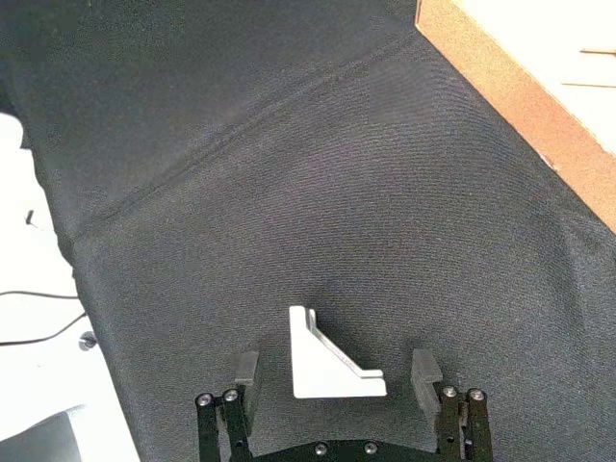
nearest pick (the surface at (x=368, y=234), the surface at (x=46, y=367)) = The surface at (x=368, y=234).
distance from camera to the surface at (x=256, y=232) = 8.6 inches.
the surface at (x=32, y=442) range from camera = 17.6 inches.
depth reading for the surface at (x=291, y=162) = 9.0 inches.
